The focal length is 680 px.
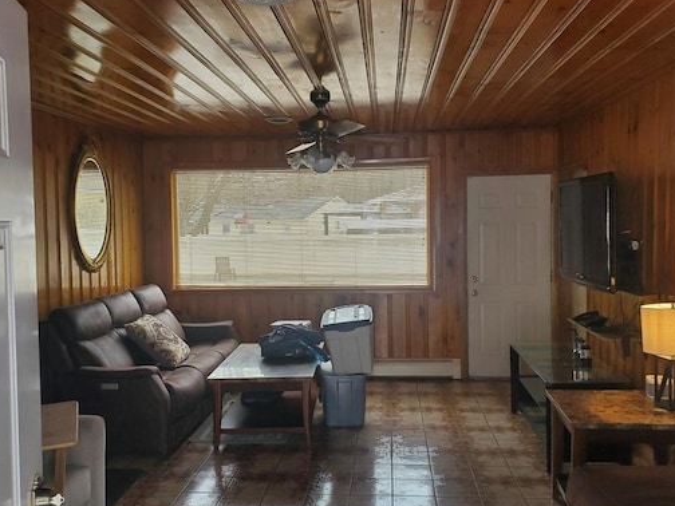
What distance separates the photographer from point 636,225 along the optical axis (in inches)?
163

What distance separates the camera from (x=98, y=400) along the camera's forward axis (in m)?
4.24

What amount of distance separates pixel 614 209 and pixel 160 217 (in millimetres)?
4222

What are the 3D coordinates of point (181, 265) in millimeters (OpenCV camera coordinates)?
(-1510, 123, 6576)

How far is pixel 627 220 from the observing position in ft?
14.0

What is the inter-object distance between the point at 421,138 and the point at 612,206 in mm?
2632

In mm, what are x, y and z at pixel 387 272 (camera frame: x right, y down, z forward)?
(471, 182, 6368)

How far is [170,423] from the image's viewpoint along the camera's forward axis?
13.9ft

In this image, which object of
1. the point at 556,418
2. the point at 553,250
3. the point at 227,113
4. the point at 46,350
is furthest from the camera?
the point at 553,250

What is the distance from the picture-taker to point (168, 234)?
6.51 m

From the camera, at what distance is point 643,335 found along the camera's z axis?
315 centimetres

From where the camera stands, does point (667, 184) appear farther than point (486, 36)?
Yes

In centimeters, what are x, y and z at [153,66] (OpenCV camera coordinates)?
(-95, -96, 352)

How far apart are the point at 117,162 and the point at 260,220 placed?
140 centimetres

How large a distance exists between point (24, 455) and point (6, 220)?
1.36 feet

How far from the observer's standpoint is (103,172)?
18.3 feet

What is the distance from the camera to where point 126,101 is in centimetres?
452

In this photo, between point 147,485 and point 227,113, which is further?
point 227,113

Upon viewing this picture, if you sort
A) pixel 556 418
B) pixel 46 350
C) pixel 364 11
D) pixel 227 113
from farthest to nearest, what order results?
pixel 227 113, pixel 46 350, pixel 556 418, pixel 364 11

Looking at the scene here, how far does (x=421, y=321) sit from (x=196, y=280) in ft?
7.18

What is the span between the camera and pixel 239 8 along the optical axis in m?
2.59

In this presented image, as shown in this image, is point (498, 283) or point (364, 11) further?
point (498, 283)

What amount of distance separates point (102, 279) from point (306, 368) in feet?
6.75
